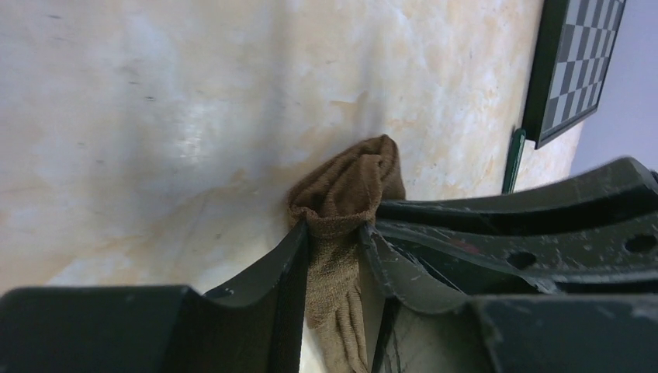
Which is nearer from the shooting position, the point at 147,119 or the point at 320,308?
the point at 147,119

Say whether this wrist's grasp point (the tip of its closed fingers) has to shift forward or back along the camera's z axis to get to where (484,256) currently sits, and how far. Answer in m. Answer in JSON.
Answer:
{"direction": "back", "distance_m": 0.023}

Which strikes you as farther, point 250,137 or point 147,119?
point 250,137

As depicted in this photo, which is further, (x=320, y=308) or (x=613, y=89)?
(x=613, y=89)

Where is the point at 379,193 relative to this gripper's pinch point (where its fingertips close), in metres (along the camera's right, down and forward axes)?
(0.020, -0.016, 0.002)

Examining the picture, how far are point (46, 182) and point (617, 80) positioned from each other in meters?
0.829

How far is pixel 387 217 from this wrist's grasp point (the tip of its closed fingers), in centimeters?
3.0

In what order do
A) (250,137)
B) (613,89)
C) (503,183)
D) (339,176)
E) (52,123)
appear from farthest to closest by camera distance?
(613,89) → (503,183) → (339,176) → (250,137) → (52,123)

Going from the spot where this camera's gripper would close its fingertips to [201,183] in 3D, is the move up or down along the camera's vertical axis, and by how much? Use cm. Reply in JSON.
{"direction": "up", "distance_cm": 2.1}

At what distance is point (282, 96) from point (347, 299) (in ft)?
0.379

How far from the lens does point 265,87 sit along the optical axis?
0.132 metres

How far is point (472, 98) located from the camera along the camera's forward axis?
10.38 inches

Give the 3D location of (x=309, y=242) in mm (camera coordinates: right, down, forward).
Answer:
(-11, 23, 142)

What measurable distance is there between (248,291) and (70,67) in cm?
7.7

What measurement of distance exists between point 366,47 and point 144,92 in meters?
0.106

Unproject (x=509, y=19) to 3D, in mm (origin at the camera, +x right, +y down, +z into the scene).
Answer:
(146, -139, 277)

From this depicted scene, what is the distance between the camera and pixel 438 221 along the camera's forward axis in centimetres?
15.4

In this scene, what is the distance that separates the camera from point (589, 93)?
0.481m

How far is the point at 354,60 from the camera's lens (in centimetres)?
16.3

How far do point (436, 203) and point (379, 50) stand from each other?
84 millimetres

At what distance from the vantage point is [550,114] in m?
0.360

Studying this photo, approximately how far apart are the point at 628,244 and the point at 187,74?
0.499 ft

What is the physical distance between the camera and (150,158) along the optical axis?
10.9cm

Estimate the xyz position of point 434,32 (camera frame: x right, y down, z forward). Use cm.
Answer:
(6.1, -9.5, 20.5)

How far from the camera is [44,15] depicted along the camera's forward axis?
0.274 feet

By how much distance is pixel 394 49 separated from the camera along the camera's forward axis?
0.182 m

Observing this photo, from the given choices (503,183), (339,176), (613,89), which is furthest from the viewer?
(613,89)
